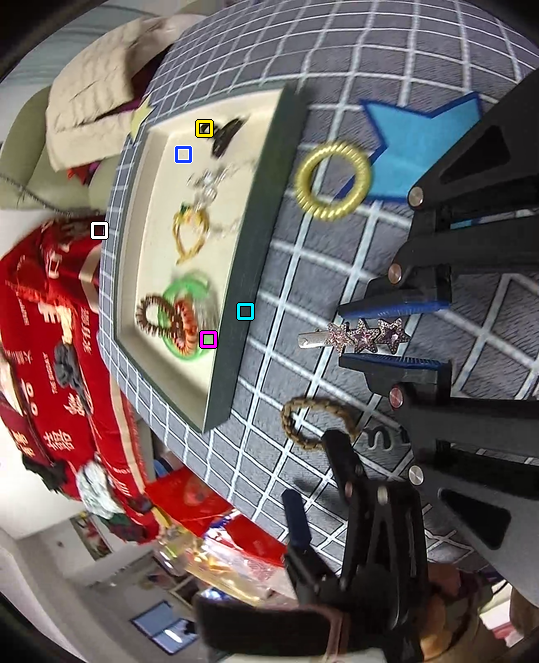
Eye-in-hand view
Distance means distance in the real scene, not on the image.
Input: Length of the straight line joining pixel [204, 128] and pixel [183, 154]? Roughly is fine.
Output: 68 millimeters
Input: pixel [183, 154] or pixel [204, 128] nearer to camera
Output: Pixel [204, 128] is in front.
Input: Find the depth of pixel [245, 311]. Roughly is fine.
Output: 190 millimeters or so.
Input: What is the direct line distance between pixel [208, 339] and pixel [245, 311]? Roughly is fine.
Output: Straight line: 48 millimeters.
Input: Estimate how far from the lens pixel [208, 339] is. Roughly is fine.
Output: It's roughly 214 millimeters from the lens.
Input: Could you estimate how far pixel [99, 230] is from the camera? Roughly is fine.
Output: It's roughly 707 millimeters from the lens.
